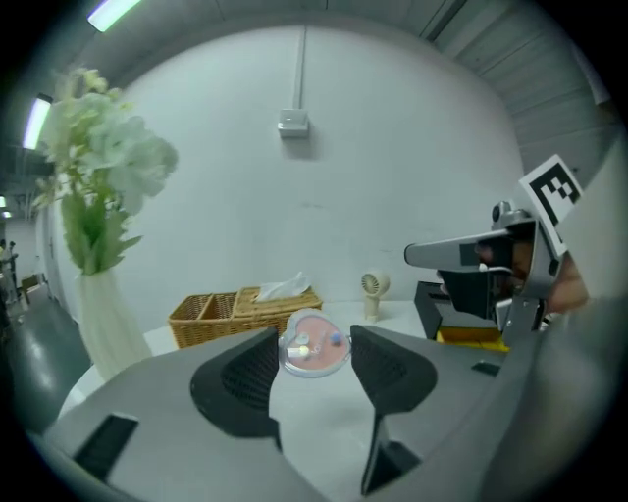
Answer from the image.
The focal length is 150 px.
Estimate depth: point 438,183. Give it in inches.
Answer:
18.3
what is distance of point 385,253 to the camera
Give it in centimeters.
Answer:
48.9
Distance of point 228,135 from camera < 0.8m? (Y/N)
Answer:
Y
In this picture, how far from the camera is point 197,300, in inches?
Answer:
11.9
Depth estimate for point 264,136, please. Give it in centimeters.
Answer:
39.9
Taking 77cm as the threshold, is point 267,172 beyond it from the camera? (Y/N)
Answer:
N
